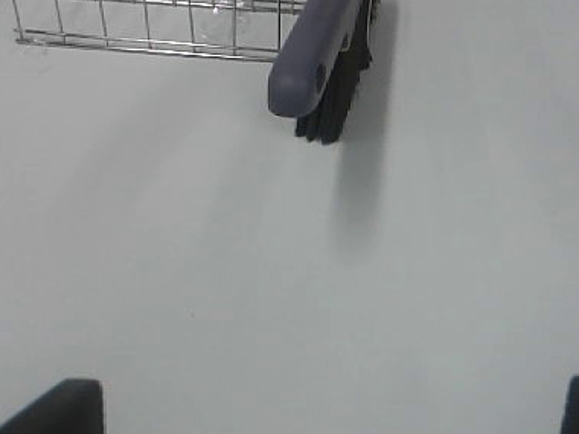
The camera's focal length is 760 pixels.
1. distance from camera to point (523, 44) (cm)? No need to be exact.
Around 67 centimetres.
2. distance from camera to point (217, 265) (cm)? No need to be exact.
Around 48 centimetres.
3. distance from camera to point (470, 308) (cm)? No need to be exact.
Around 46 centimetres.
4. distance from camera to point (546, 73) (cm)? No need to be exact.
Around 64 centimetres.
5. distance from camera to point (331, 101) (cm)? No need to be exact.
Around 57 centimetres.
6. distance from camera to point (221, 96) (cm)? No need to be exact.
Around 61 centimetres.
